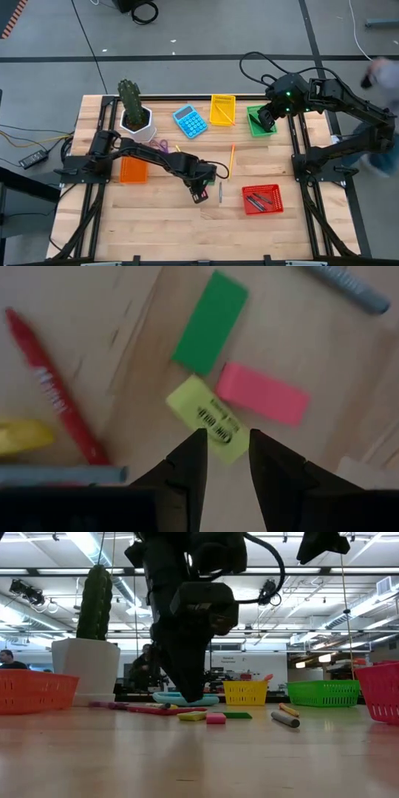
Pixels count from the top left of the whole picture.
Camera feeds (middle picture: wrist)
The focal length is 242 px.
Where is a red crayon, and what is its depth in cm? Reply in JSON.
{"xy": [52, 400], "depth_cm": 11.1}
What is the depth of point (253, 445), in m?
0.093
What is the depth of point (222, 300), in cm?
11.7
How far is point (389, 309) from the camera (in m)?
0.139
